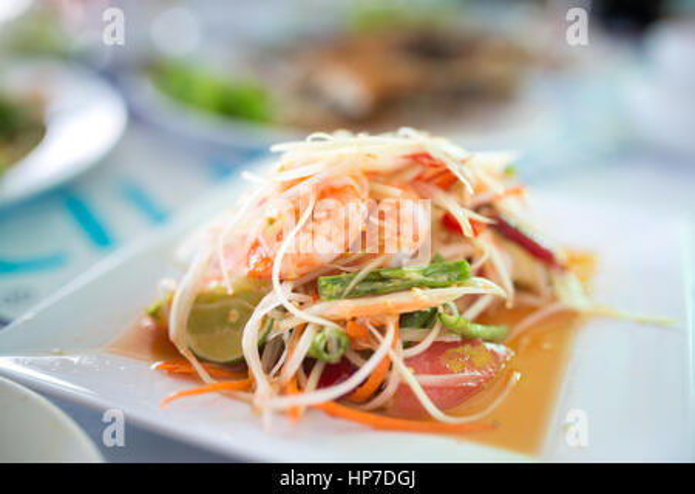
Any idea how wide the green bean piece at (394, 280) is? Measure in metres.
0.007 m.
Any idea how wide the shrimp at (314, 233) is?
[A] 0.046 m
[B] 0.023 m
[B] 0.023 m
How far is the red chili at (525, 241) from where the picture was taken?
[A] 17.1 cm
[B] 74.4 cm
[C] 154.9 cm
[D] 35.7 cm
[D] 35.7 cm
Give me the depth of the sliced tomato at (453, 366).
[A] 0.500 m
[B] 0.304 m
[B] 0.304 m
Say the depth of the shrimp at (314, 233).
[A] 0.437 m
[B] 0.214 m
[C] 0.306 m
[C] 0.306 m
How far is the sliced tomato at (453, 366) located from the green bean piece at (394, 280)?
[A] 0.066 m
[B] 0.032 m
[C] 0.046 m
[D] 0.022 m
[B] 0.032 m
